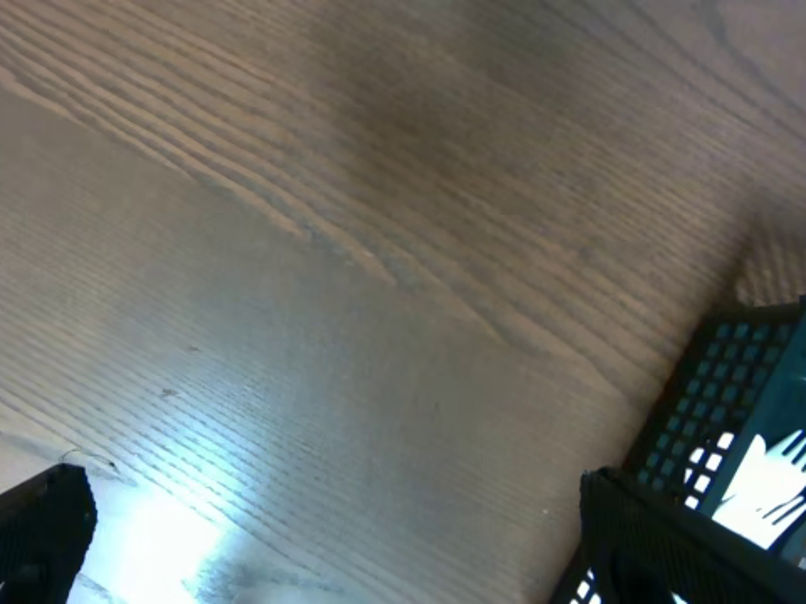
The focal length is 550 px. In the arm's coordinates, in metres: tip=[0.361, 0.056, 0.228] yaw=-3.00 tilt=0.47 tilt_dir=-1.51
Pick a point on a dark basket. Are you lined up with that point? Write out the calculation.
Dark basket: pixel (766, 374)
Spot straight below the gripper: (309, 364)
Error right in the image ≈ 0.222 m
Error up in the image ≈ 0.004 m
Image right, in the arm's axes = (cos(yaw), sin(yaw)) = (cos(-3.00), sin(-3.00)) = (-0.990, -0.141)
Image up, in the arm's axes = (-sin(yaw), cos(yaw)) = (0.141, -0.990)
Move = error right * image right + error up * image up = 0.222 * (-0.990, -0.141) + 0.004 * (0.141, -0.990) = (-0.219, -0.035) m
Goal = tip + move = (0.361, 0.056) + (-0.219, -0.035) = (0.142, 0.021) m
Length of the move = sqrt((-0.219)^2 + (-0.035)^2) = 0.222 m
Lined up (within 0.02 m)? 0.222 >= 0.02, so no
